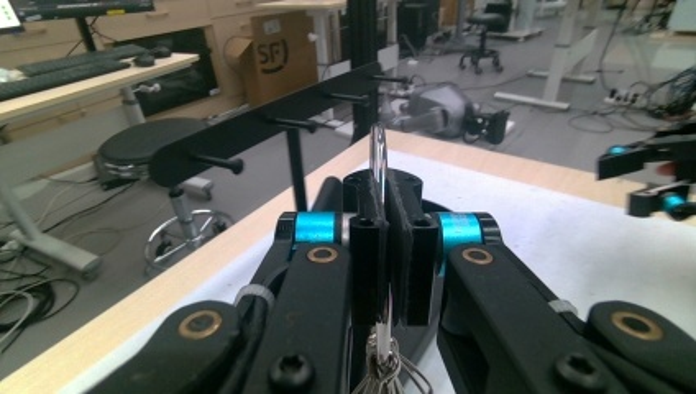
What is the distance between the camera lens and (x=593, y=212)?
43.6cm

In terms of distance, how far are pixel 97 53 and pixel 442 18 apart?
12.625 feet

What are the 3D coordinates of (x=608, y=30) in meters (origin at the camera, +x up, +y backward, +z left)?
(1.484, -3.149, -2.316)

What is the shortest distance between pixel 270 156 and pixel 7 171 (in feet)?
3.660

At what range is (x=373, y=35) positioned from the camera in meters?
1.267

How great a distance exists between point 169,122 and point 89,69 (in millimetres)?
410

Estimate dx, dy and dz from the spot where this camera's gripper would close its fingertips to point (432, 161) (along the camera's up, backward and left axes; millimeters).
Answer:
(58, -456, -124)

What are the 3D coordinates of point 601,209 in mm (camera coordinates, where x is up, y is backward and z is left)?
(-15, -439, -314)

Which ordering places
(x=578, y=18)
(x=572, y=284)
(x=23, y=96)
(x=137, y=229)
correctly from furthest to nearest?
(x=578, y=18) → (x=137, y=229) → (x=23, y=96) → (x=572, y=284)

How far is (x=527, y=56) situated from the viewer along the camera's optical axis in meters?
3.523

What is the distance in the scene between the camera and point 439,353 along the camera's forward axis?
0.291m

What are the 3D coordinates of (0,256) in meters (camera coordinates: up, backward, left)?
(-0.235, -1.388, 1.361)

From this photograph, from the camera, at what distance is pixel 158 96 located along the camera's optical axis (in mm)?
2336

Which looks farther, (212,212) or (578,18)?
(578,18)

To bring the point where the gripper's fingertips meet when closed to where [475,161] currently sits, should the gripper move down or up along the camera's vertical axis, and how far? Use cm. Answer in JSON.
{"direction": "up", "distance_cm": 6.0}

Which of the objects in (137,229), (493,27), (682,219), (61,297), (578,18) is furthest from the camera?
(493,27)

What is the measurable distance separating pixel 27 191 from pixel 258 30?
1.566 metres

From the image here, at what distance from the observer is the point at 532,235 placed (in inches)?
16.00

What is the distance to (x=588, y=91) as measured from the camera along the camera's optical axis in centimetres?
260.4

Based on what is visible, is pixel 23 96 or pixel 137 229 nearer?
pixel 23 96

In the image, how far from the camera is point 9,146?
1.284m

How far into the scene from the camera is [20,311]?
1171mm

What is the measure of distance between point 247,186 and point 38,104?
0.897 metres

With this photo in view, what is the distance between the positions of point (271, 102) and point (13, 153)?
1.552 m

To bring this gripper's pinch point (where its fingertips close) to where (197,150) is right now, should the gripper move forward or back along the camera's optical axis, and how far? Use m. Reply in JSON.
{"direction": "forward", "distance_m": 0.100}

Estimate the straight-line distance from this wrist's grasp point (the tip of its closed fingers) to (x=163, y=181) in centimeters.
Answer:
14.1

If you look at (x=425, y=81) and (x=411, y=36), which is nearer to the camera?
(x=425, y=81)
